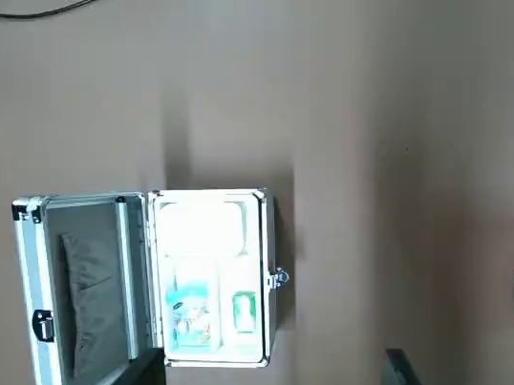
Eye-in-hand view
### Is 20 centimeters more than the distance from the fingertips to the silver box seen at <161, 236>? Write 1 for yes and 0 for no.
0

